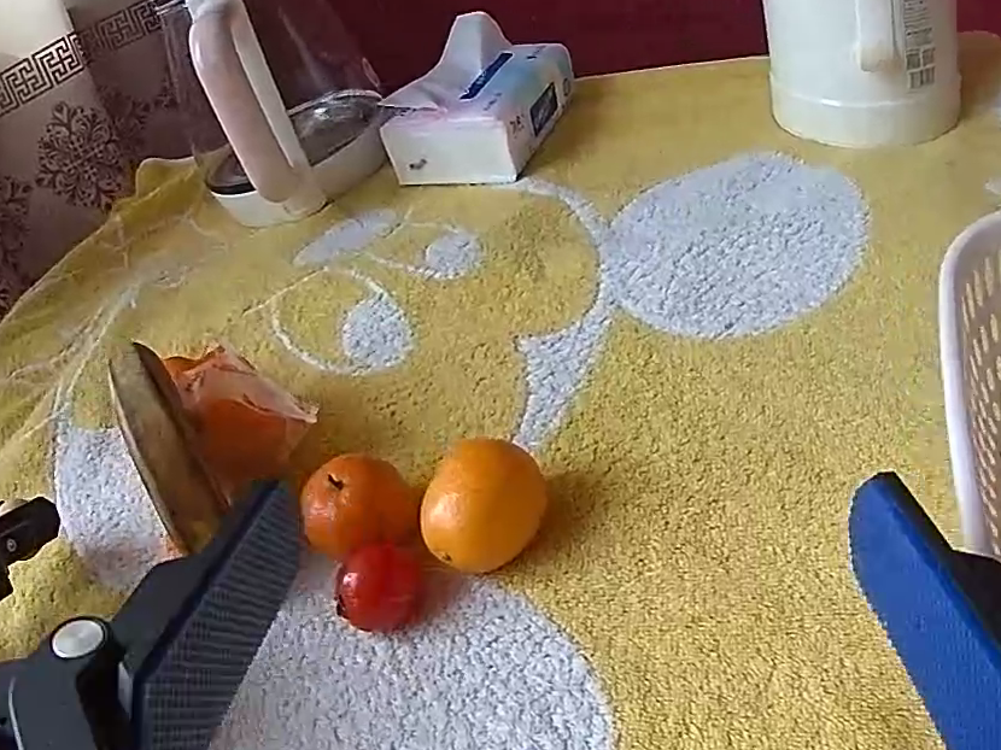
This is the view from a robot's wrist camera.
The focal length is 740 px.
Query: To grasp the orange located at (x=487, y=496), what opening width is needed?
A: 3.6 cm
B: 0.3 cm
C: 1.7 cm
D: 0.8 cm
Result: A
Query: Need depth of the red tomato located at (x=380, y=584) from the camera.
A: 11.1 cm
B: 40.2 cm
C: 21.1 cm
Result: C
Query: Find the distance between the orange located at (x=487, y=496) and the camera.
A: 10.0 cm
B: 22.1 cm
Result: B
